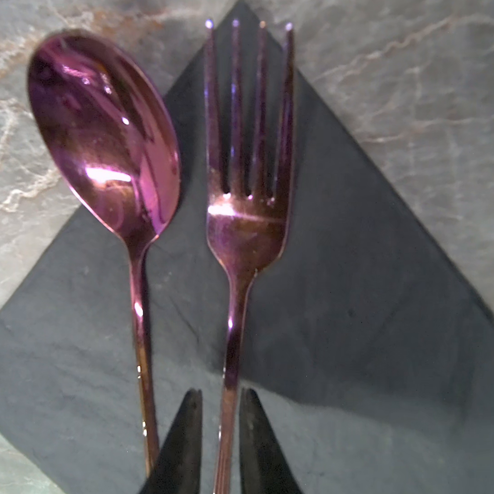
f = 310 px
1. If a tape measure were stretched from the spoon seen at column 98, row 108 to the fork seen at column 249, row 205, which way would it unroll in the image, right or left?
right
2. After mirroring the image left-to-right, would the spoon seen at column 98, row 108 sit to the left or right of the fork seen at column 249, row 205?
right
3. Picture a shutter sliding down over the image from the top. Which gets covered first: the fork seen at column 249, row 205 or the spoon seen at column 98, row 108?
the spoon
